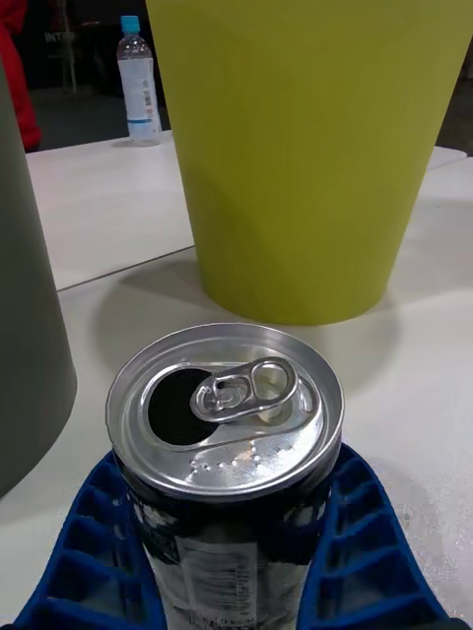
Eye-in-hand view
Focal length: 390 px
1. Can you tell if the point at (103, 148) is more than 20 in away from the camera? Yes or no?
Yes
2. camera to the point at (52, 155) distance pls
29 in
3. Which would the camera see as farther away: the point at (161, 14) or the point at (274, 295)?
The point at (274, 295)
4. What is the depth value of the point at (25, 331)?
7 in
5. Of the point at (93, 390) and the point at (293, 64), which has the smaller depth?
The point at (293, 64)
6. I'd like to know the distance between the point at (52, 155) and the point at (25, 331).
28 in
